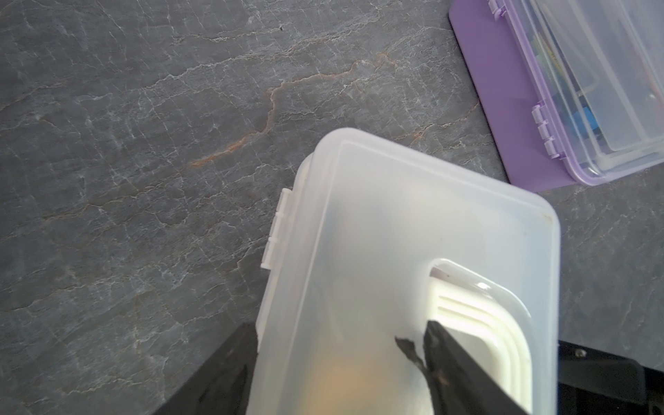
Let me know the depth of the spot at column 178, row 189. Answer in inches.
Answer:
8.2 in.
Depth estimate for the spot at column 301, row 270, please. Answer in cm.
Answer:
9.8 cm.
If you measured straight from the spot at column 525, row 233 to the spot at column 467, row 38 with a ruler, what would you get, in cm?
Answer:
28.2 cm.
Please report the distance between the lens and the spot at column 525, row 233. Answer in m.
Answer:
0.119 m.
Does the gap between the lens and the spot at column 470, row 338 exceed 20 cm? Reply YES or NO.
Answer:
NO.
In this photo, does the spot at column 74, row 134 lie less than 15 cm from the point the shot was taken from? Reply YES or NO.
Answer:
NO.
